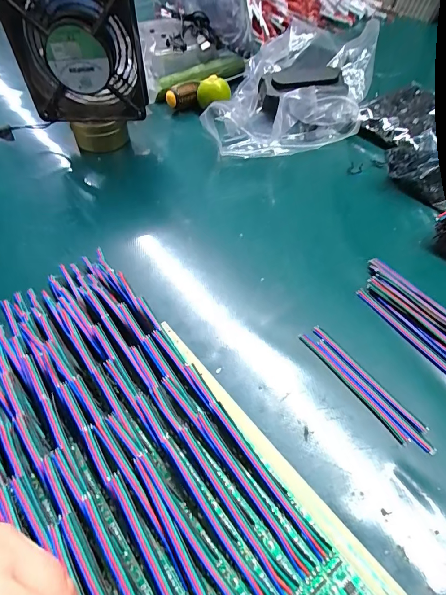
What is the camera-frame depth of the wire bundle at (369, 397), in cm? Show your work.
Edges: (303, 334), (433, 454)
Real size across the line of sight ≈ 12.4 cm
Apparent size = √((433 - 303)² + (454 - 334)²) = 177 px
Focal length ≈ 350 px
Depth = focal length · real size / apparent size = 350 · 12.4 / 177 = 24.5 cm
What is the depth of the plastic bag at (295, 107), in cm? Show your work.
Edges: (199, 117), (361, 117)
Real size across the line of sight ≈ 20.7 cm
Apparent size = 361 - 199 = 162 px
Depth = focal length · real size / apparent size = 350 · 20.7 / 162 = 44.7 cm
